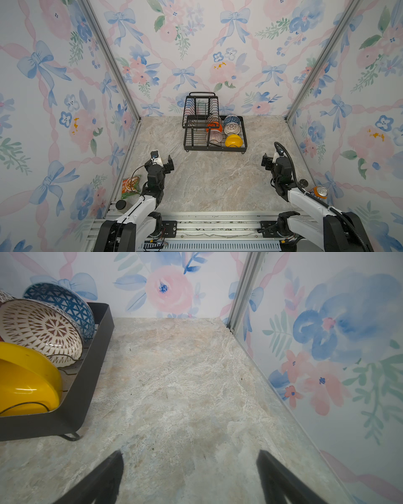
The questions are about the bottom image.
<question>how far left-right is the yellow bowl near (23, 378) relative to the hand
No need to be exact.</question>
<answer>24 centimetres to the left</answer>
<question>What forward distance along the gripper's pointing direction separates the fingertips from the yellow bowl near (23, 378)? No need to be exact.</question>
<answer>12 centimetres</answer>
